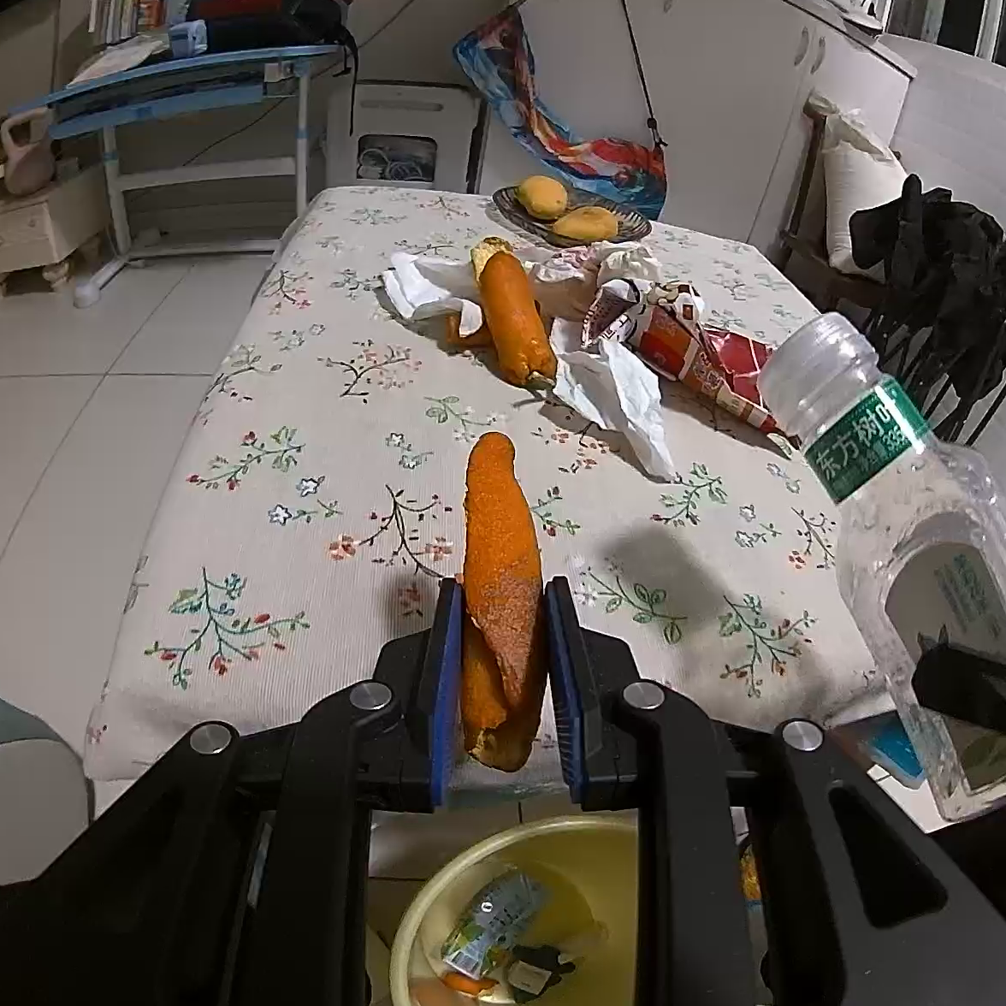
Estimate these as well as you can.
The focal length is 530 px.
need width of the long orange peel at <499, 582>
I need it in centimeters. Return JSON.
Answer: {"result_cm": 1.6}
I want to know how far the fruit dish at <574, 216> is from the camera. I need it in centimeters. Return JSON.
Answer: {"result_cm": 42.3}
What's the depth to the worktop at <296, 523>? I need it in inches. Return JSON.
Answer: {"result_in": 7.5}
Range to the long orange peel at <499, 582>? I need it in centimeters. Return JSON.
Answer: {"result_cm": 11.3}
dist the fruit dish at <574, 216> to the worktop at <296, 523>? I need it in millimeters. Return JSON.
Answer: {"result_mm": 362}
